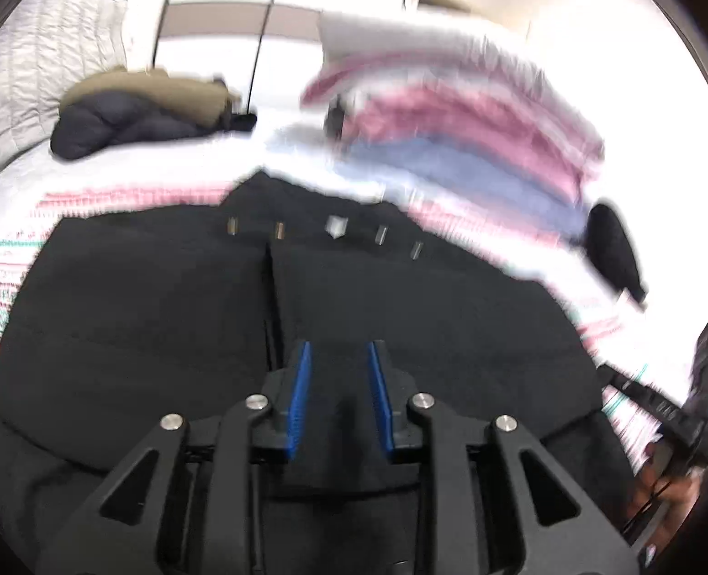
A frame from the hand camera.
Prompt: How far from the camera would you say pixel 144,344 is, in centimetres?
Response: About 12.5 cm

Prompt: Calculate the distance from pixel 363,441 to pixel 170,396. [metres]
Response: About 0.101 m

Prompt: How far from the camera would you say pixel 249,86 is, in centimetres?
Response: About 145.1 cm

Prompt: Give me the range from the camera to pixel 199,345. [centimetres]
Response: About 14.0 cm

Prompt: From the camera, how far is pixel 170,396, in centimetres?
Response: About 11.2 cm

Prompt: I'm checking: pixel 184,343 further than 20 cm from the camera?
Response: No

